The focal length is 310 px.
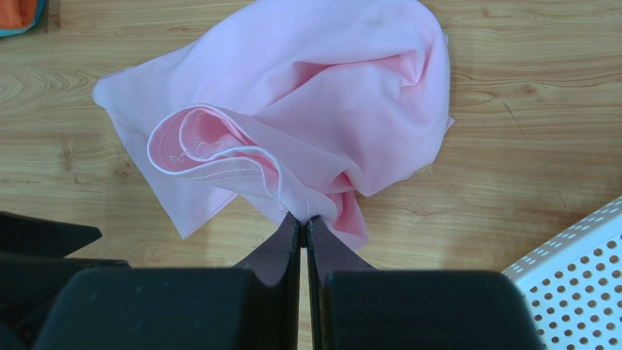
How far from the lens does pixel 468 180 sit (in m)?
0.293

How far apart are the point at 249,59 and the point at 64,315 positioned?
1.026 ft

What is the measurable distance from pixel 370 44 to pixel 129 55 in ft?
0.971

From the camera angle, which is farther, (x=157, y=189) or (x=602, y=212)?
(x=157, y=189)

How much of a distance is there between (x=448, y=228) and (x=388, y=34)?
0.183 meters

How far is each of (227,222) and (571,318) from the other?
33.2cm

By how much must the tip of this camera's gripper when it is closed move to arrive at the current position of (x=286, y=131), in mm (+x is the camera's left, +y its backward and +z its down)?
(17, -133, -55)

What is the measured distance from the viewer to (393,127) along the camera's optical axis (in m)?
0.271

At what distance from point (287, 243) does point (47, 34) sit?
50.0 centimetres

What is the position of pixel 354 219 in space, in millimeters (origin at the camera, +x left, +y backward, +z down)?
(-43, -287, 42)

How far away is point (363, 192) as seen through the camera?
296 mm

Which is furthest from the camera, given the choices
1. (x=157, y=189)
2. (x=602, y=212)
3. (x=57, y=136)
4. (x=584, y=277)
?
(x=57, y=136)

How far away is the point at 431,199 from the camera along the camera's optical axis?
29.9 centimetres

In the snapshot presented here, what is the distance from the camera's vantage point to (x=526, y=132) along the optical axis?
0.283 metres

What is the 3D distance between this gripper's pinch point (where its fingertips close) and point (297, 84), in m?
0.169

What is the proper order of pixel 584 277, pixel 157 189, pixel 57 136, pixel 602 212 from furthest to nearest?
1. pixel 57 136
2. pixel 157 189
3. pixel 584 277
4. pixel 602 212

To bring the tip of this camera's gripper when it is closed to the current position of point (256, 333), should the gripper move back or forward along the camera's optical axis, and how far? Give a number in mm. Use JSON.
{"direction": "back", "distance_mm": 109}

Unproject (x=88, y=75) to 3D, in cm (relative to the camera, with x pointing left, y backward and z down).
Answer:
(27.6, -39.1, -12.4)

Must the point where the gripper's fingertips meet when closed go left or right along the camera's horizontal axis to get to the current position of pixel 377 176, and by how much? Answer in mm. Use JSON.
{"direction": "right", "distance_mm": 65}

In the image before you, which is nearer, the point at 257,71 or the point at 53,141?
the point at 257,71

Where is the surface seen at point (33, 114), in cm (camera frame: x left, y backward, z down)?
(36.1, -40.8, -7.8)

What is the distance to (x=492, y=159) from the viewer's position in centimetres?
28.9

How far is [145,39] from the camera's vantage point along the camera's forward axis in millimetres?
375

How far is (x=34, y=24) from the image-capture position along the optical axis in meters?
0.408

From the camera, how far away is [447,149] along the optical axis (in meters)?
0.297

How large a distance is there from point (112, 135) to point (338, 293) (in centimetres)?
42.8

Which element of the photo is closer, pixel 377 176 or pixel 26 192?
pixel 377 176
